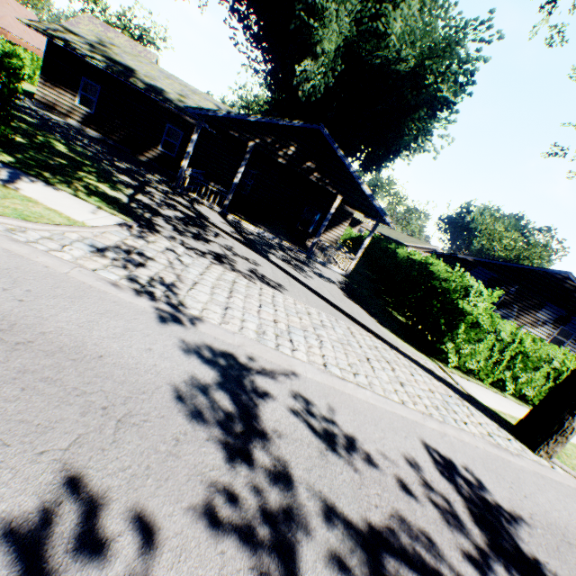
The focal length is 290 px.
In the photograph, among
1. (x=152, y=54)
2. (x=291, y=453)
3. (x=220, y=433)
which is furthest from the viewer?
(x=152, y=54)

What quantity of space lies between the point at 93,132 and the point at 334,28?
16.0 m

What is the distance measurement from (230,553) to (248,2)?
35.9 metres

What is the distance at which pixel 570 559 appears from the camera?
400 centimetres

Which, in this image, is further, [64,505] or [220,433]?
[220,433]

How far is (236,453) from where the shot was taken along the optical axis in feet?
9.62

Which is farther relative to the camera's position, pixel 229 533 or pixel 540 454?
pixel 540 454

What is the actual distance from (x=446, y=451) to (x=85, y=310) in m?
6.00

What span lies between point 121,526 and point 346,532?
2.01 m

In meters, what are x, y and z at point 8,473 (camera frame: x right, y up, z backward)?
(-1.89, -1.26, -1.95)

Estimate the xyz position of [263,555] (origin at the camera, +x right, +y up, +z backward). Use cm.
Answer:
(-19, -209, -225)

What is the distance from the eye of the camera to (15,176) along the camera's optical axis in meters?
6.13

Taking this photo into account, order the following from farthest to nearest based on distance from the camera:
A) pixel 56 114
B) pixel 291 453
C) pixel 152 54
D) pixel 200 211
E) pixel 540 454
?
pixel 152 54, pixel 56 114, pixel 200 211, pixel 540 454, pixel 291 453

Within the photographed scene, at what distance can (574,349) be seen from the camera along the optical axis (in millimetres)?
20031

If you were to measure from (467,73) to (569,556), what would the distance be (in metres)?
21.4

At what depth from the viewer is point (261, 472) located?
9.46 ft

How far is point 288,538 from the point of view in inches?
96.6

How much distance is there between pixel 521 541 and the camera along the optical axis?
3840 millimetres

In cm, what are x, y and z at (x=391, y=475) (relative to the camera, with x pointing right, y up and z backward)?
(134, -244, -375)

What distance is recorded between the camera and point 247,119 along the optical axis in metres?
12.9

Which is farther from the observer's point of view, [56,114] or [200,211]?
[56,114]

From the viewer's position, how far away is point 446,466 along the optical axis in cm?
453

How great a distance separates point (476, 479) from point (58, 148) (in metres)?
15.1
